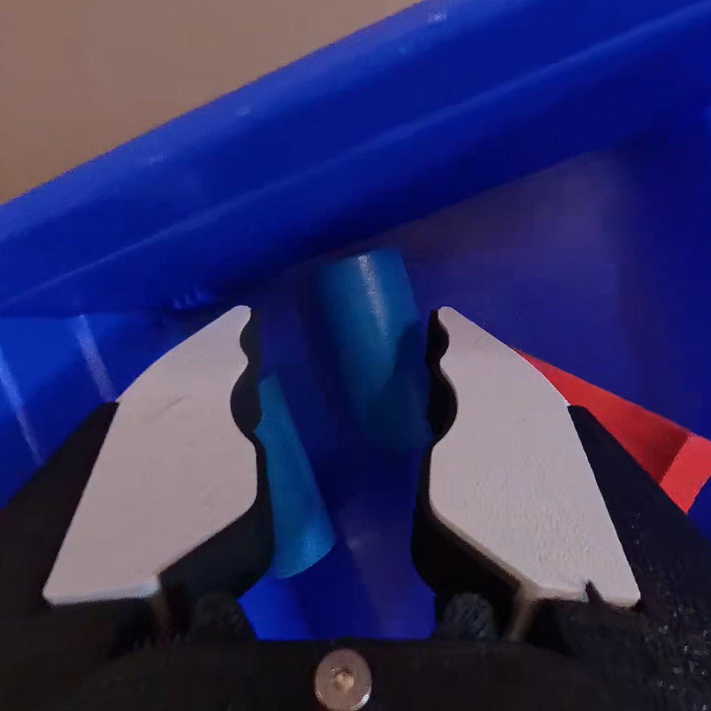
**What's the distance from my viewpoint to the blue bin @ 394,117? (in inches)**
3.2 inches

**In the actual world, the red block @ 646,433 is how far from the blue bin @ 394,117? (in inches)**
4.5 inches

**Is it more than 4 inches from the camera to pixel 96,549?**
no

**depth of the red block @ 646,433
(in inches)**
5.6 inches

**Pixel 397,318 — depth? (in inches)**
5.7 inches

